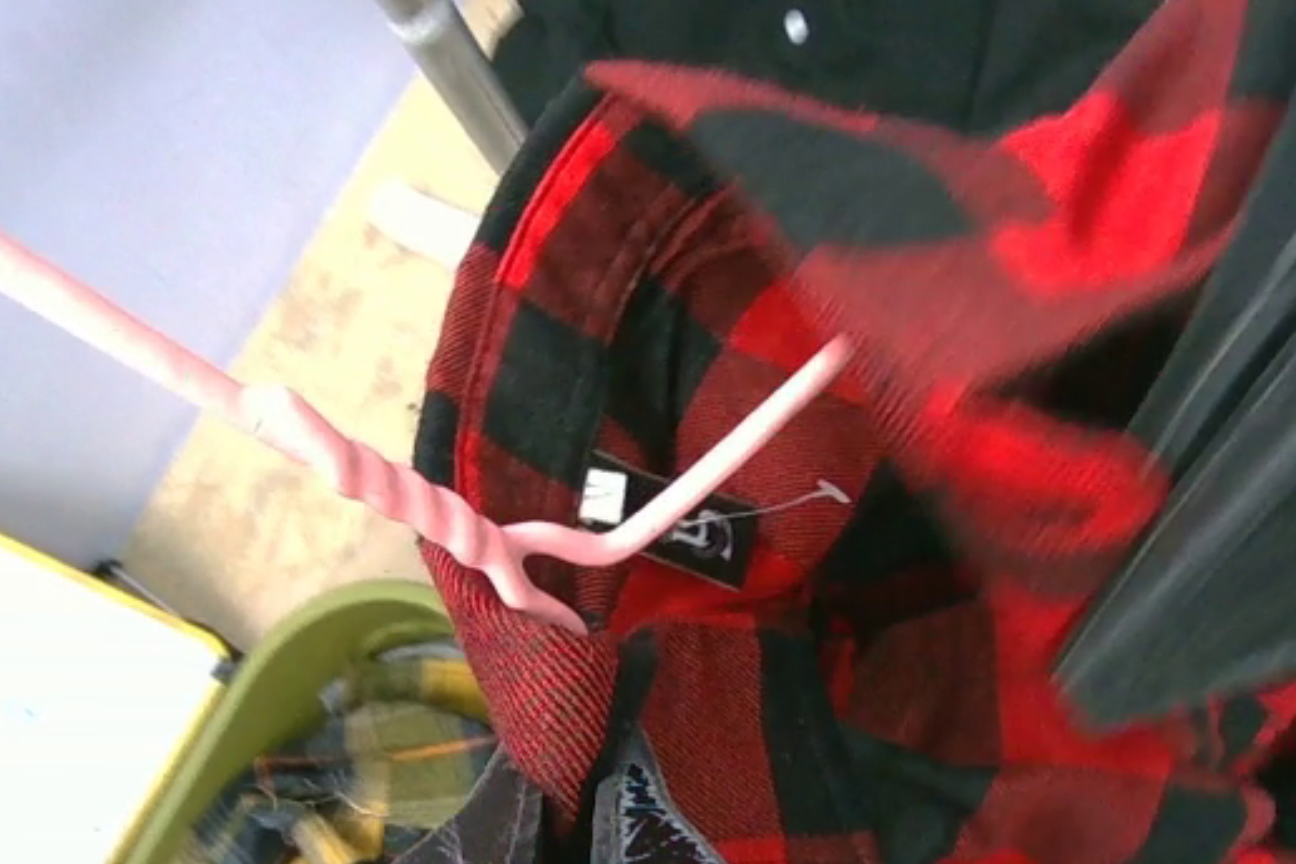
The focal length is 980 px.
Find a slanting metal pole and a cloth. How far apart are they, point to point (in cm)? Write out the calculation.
Slanting metal pole: at (420, 13), depth: about 33.6 cm
Cloth: at (852, 712), depth: about 20.6 cm
Difference across the image: about 25.5 cm
Depth difference = 33.6 - 20.6 = 13.0 cm
Total distance = sqrt(difference across the image^2 + depth difference^2) = sqrt(25.5^2 + 13.0^2) = 28.6 cm
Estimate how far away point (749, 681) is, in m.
0.180
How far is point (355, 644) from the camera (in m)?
0.434
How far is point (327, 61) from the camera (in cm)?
61.8
